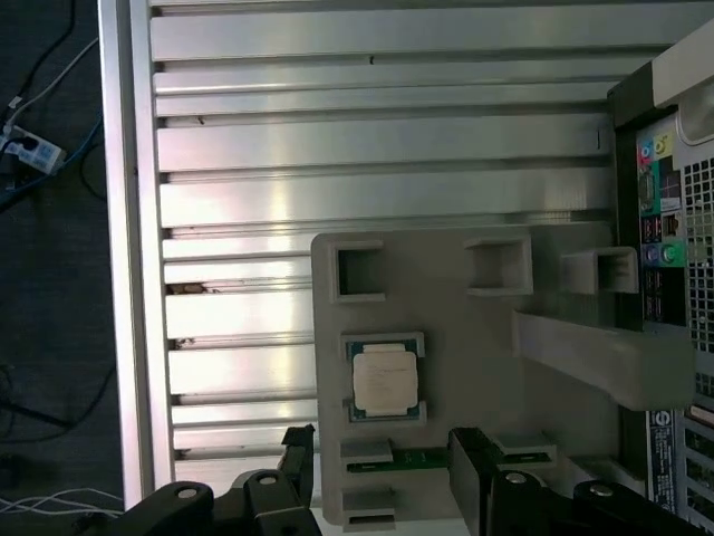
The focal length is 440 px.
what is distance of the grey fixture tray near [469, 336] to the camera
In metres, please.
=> 0.313m
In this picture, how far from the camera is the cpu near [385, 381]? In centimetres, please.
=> 29.7cm
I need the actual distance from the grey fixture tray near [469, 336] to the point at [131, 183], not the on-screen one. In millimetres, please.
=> 265mm
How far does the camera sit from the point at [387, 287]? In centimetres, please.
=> 31.1cm
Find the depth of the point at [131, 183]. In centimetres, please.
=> 31.4cm
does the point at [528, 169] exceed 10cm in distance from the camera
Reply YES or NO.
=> YES
